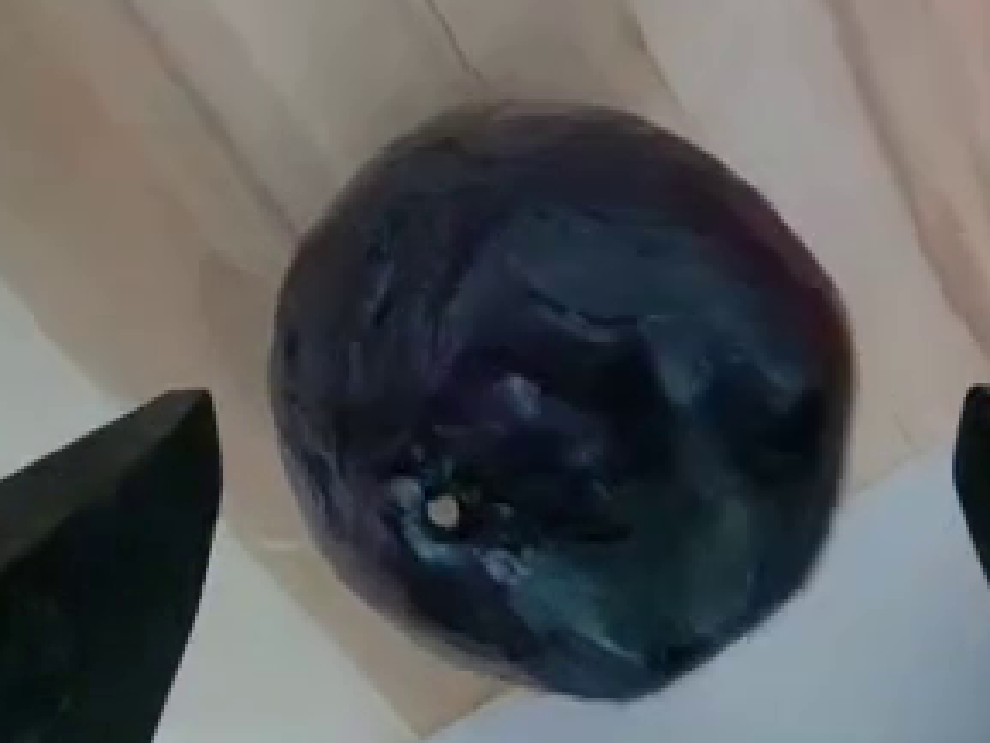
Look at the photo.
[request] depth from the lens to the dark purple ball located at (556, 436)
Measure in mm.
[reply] 105 mm.
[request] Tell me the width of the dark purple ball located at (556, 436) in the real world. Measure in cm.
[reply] 6.3 cm.
